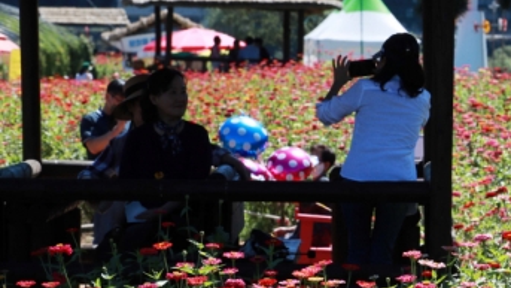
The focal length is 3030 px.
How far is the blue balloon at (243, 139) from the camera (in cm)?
1710.9
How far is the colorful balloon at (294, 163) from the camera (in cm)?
1726.6
